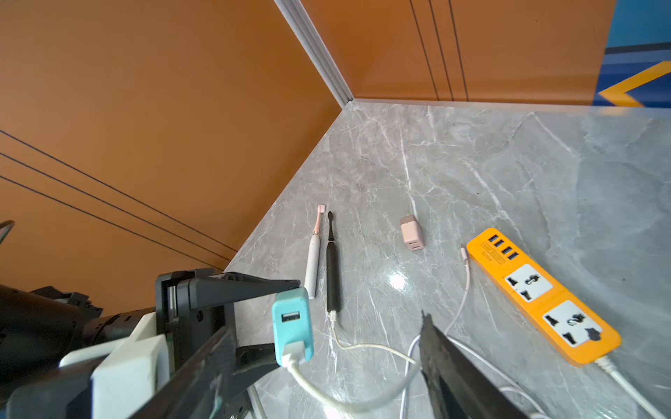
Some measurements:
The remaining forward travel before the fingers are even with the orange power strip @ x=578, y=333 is 10.4 cm.
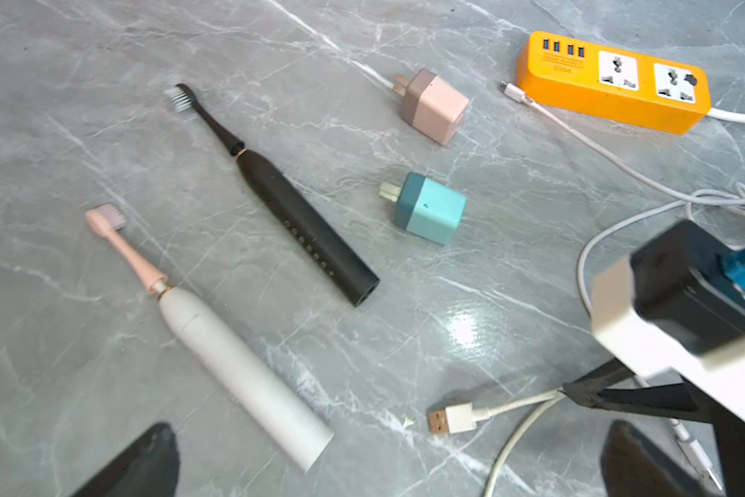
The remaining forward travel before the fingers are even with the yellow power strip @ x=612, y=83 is 30.8 cm.
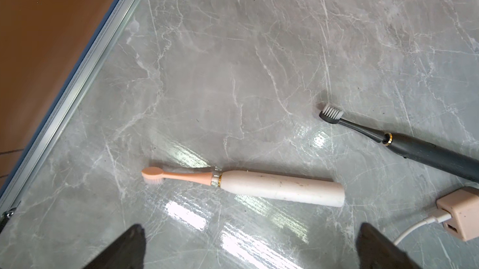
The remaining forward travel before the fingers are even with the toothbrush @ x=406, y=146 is 13.6 cm.
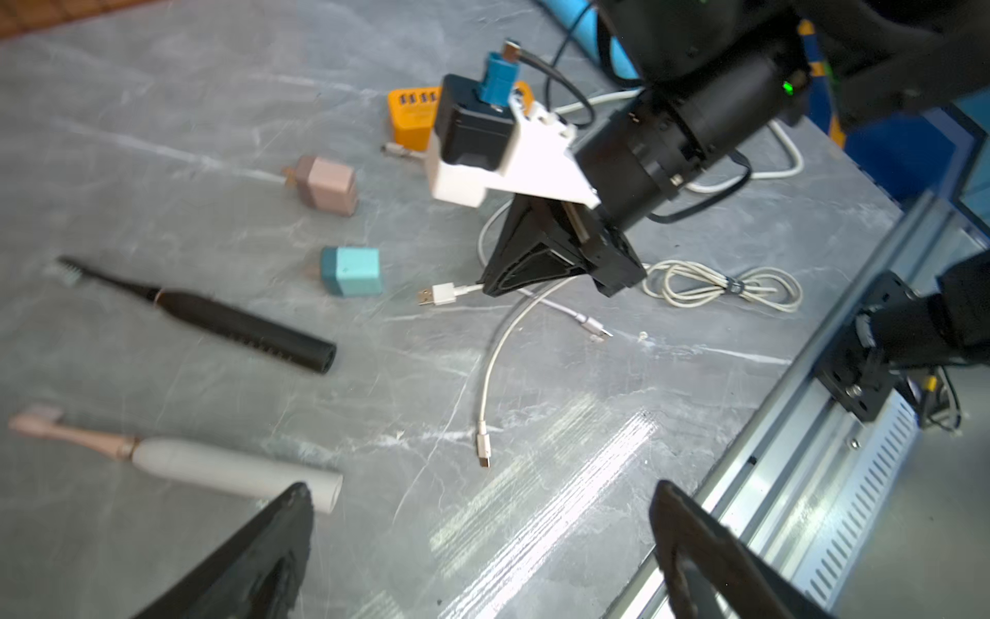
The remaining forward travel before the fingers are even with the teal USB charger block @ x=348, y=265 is 19.6 cm.
